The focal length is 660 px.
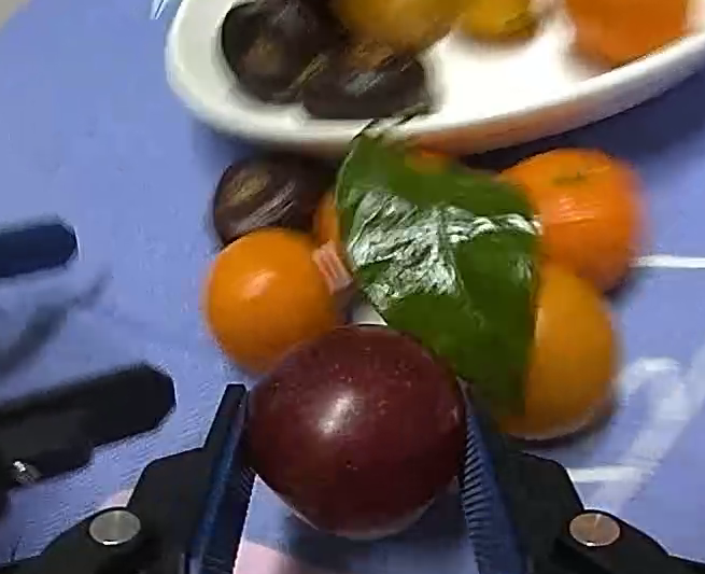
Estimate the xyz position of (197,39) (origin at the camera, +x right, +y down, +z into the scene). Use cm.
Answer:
(-6.6, -10.3, 26.0)

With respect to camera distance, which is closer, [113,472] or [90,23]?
[113,472]

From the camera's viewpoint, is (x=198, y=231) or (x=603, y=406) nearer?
(x=603, y=406)

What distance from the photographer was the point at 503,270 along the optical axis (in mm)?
123

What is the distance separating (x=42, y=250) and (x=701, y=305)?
0.654ft

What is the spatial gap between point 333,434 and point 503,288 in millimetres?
43

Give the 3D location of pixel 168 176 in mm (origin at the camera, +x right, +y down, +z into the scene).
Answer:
(-74, -44, 257)

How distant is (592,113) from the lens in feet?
0.526

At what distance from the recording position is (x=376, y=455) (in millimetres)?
104

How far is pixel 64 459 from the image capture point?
0.125 meters

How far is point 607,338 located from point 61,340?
0.600ft

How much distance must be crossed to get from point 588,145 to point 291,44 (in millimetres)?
106

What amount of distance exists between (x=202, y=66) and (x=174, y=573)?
211 mm

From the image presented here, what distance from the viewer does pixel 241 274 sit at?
16.4cm

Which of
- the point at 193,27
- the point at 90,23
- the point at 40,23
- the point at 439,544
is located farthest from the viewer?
the point at 40,23

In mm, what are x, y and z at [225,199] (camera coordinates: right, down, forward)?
(-40, -27, 203)

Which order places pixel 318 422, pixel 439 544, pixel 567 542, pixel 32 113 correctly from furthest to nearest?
1. pixel 32 113
2. pixel 439 544
3. pixel 318 422
4. pixel 567 542

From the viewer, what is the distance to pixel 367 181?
0.137m

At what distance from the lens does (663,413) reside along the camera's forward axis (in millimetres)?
133

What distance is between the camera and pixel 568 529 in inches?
3.17

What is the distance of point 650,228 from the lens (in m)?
0.162

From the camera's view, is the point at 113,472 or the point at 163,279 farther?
the point at 163,279

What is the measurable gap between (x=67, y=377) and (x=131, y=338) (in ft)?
0.094
